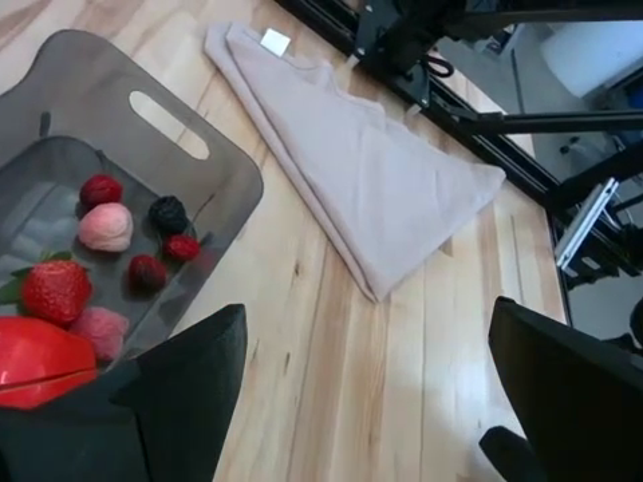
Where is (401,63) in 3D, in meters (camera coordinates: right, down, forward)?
(0.102, -0.227, 0.554)

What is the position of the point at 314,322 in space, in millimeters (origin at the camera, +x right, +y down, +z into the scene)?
(-6, 65, 347)

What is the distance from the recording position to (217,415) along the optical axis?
8.7 cm

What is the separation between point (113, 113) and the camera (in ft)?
0.912

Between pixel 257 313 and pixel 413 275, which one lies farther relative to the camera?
pixel 413 275

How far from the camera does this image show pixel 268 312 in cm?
32.6

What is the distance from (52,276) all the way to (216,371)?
178 mm

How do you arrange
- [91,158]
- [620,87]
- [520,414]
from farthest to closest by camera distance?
[620,87]
[91,158]
[520,414]

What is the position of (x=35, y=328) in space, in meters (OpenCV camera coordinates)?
(-0.124, 0.038, 0.188)

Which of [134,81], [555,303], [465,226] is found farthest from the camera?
[555,303]

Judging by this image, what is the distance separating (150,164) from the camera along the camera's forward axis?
0.302 metres

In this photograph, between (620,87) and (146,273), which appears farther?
(620,87)

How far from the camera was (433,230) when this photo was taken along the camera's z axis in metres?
0.483

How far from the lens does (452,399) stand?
0.401m

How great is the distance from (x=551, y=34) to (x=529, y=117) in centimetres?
455.7

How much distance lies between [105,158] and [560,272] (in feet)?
2.075

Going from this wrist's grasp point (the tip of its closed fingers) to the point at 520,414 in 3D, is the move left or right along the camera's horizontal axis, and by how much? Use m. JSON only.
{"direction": "right", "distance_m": 0.032}

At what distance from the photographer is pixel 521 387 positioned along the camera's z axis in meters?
0.091

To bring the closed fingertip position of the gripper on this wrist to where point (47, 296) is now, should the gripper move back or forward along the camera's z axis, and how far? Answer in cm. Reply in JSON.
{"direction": "forward", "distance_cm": 10.6}

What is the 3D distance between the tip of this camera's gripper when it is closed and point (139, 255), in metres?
0.203

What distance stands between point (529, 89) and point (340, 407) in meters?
4.003

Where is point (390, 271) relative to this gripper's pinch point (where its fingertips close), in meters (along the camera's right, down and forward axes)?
(0.054, 0.008, 0.299)

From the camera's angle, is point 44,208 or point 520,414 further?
point 44,208

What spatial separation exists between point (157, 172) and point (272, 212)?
0.101m

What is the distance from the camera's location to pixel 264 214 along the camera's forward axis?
0.363 m

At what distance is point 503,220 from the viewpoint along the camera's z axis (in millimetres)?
611

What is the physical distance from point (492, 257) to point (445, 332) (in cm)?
16.6
